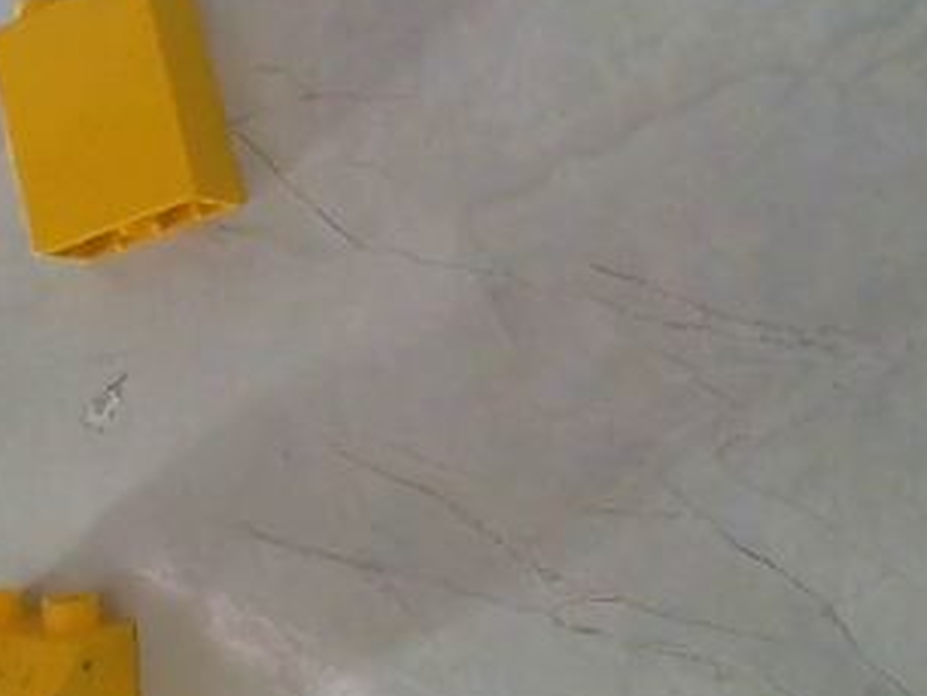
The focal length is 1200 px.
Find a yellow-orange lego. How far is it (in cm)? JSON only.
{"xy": [117, 135], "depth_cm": 18.5}
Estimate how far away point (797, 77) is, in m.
0.160
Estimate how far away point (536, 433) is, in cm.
17.6
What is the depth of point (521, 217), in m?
0.176
